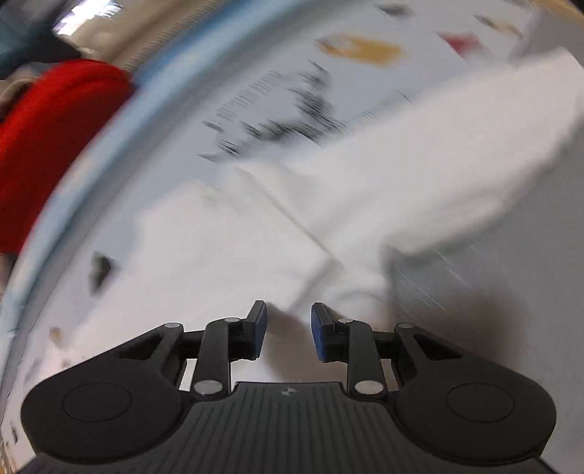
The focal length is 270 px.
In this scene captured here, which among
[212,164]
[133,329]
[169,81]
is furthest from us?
[169,81]

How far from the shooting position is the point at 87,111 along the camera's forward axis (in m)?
0.438

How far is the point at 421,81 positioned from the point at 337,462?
1.037 ft

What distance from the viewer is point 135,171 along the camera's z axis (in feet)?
1.189

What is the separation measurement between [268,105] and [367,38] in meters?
0.189

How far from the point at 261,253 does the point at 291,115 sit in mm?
160

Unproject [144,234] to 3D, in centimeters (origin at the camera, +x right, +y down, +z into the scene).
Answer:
(-16.9, -1.2, 28.8)

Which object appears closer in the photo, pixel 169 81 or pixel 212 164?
pixel 212 164

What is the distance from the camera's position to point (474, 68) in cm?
21.1

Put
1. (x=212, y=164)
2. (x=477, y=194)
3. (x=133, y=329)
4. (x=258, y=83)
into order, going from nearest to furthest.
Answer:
(x=477, y=194) → (x=133, y=329) → (x=212, y=164) → (x=258, y=83)

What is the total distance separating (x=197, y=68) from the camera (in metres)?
0.414

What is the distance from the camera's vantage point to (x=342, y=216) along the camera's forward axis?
20.1cm

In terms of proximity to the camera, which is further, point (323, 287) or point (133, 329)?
point (133, 329)

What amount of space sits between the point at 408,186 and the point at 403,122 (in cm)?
7.4

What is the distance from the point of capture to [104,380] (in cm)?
5.0

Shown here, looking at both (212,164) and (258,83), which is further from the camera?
(258,83)

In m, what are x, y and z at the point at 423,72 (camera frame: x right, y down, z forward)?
(0.149, -0.192, 0.234)

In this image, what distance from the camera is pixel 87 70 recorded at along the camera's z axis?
1.331ft

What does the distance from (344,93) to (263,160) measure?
0.118m

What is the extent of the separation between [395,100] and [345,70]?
0.093m

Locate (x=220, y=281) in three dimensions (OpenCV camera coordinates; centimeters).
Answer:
(-5.7, 3.0, 21.9)

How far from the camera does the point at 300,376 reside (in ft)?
0.533

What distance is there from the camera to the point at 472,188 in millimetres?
168
